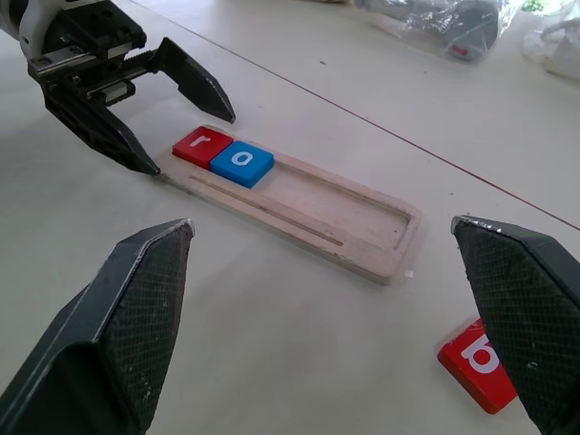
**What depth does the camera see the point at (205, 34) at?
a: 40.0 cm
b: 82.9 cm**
a

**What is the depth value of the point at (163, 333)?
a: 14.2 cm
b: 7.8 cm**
b

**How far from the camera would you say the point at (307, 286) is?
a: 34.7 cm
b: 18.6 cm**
b

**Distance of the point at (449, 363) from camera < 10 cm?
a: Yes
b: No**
b

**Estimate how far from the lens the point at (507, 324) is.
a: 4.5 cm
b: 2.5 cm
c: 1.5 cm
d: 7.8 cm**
d

